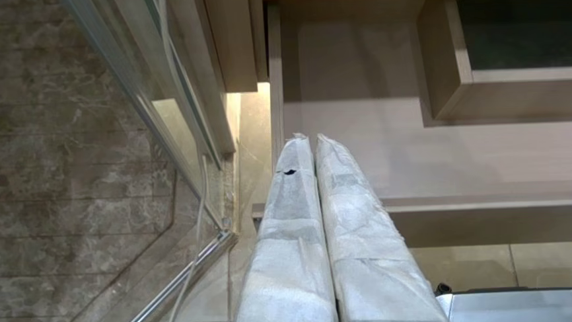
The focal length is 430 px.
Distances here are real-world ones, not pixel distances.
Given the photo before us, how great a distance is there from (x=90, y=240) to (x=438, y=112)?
0.66 meters

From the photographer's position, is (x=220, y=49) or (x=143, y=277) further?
(x=143, y=277)

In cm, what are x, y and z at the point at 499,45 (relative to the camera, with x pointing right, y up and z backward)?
(37.7, 20.4, -76.2)

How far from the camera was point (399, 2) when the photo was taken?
682 mm

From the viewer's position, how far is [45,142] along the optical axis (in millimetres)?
851

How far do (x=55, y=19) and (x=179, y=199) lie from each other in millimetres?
511

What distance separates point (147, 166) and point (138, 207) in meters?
0.09

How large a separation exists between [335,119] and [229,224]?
29.1 centimetres

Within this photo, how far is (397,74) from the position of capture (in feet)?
2.31

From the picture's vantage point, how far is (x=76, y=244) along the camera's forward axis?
0.77 m

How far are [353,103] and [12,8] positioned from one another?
2.745 feet

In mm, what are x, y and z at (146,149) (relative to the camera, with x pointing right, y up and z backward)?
(-290, 22, -859)

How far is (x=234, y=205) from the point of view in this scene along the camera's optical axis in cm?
82.1

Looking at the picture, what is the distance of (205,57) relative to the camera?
551 millimetres

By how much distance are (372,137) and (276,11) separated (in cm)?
24.0

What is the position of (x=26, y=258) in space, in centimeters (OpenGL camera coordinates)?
(-48.6, -18.1, -76.1)

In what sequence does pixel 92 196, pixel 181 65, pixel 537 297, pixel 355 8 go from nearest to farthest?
1. pixel 181 65
2. pixel 537 297
3. pixel 355 8
4. pixel 92 196

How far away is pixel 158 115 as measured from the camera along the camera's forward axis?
386 millimetres

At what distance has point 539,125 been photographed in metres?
0.69

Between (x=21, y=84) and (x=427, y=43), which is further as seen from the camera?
(x=21, y=84)

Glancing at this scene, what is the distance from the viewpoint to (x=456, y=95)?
59.9 cm

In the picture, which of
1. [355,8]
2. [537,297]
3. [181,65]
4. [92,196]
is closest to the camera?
[181,65]

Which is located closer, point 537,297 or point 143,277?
point 537,297
